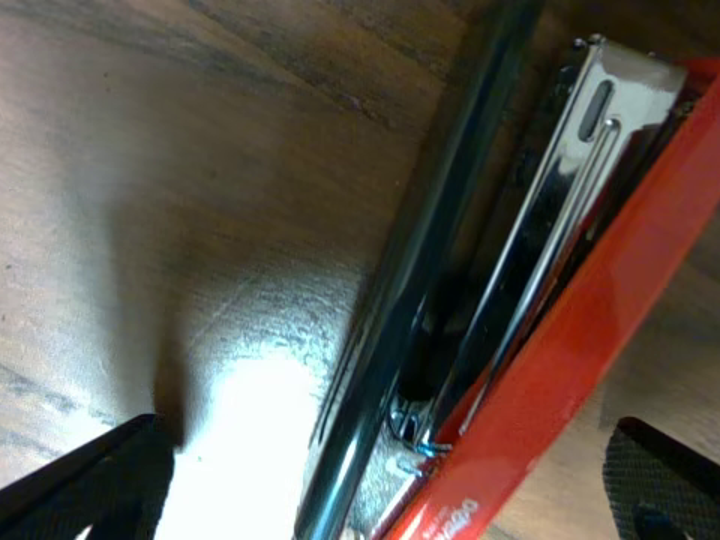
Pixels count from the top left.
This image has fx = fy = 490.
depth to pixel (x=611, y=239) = 6.3 centimetres.
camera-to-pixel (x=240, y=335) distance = 9.1 centimetres.
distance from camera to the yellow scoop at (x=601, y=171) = Not in view.
